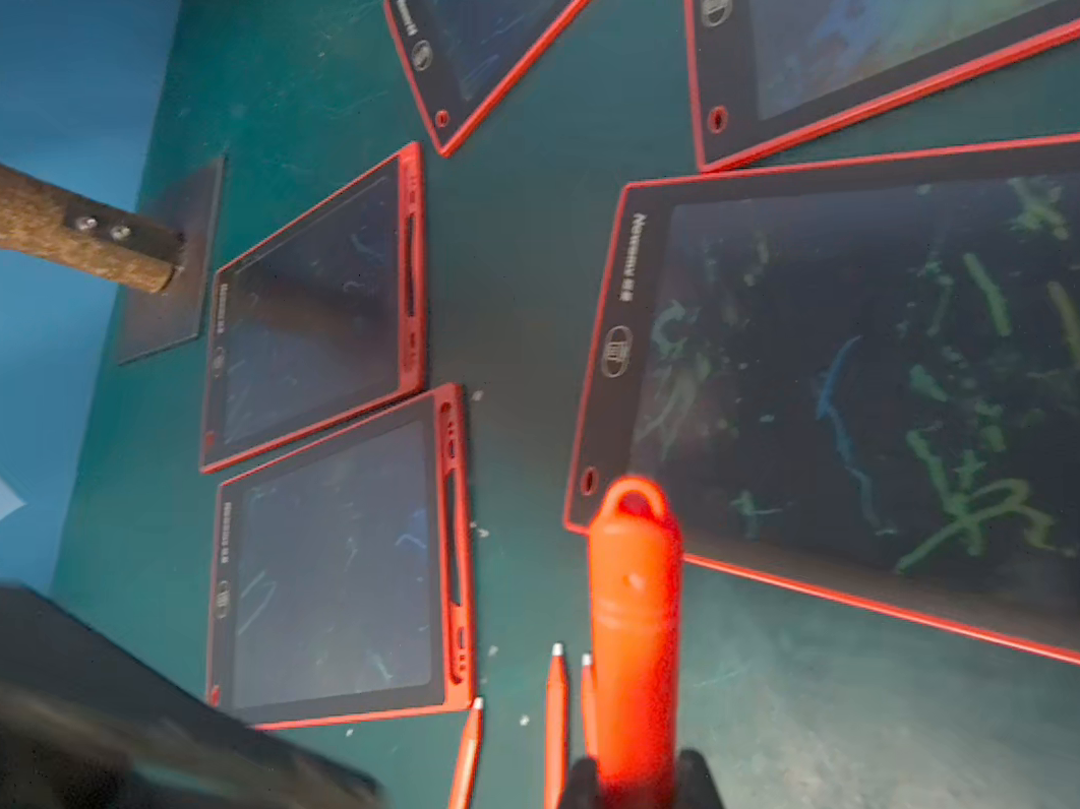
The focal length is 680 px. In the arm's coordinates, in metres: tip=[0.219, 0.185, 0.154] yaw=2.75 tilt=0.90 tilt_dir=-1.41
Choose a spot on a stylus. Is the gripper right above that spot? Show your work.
Stylus: at (633, 604)
Spot straight below the gripper: (626, 805)
Gap right in the image ≈ 0.012 m
Gap up in the image ≈ 0.026 m
Image right, in the arm's axes = (cos(yaw), sin(yaw)) = (cos(2.75), sin(2.75)) = (-0.924, 0.382)
Image up, in the arm's axes = (-sin(yaw), cos(yaw)) = (-0.382, -0.924)
Move = gap right * image right + gap up * image up = 0.012 * (-0.924, 0.382) + 0.026 * (-0.382, -0.924) = (-0.021, -0.019) m
New position = tip + move = (0.219, 0.185) + (-0.021, -0.019) = (0.198, 0.166) m
Length of the move = sqrt((-0.021)^2 + (-0.019)^2) = 0.028 m
Lined up (within 0.02 m)? 0.028 >= 0.02, so no
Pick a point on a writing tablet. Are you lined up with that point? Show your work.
Writing tablet: at (946, 403)
Spot straight below the gripper: (626, 805)
Gap right in the image ≈ 0.026 m
Gap up in the image ≈ 0.086 m
Image right, in the arm's axes = (cos(yaw), sin(yaw)) = (cos(2.75), sin(2.75)) = (-0.924, 0.382)
Image up, in the arm's axes = (-sin(yaw), cos(yaw)) = (-0.382, -0.924)
Move = gap right * image right + gap up * image up = 0.026 * (-0.924, 0.382) + 0.086 * (-0.382, -0.924) = (-0.057, -0.070) m
New position = tip + move = (0.219, 0.185) + (-0.057, -0.070) = (0.162, 0.115) m
Length of the move = sqrt((-0.057)^2 + (-0.070)^2) = 0.090 m
Lined up (within 0.02 m)? 0.090 >= 0.02, so no
